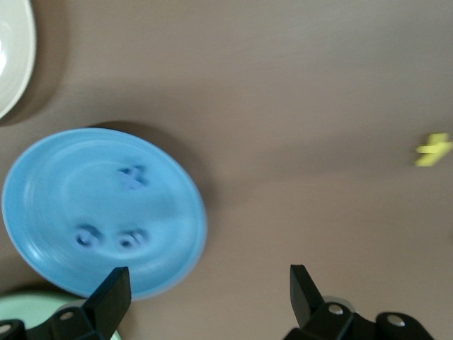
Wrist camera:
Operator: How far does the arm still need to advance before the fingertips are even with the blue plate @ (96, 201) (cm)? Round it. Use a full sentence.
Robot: Depth-wise, along the approach, the blue plate lies in front of the fingers by 13 centimeters.
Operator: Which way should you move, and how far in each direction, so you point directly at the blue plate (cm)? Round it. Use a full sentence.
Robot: The lateral and vertical move bringing the gripper in line with the blue plate is 13 centimeters to the left and 1 centimeter up.
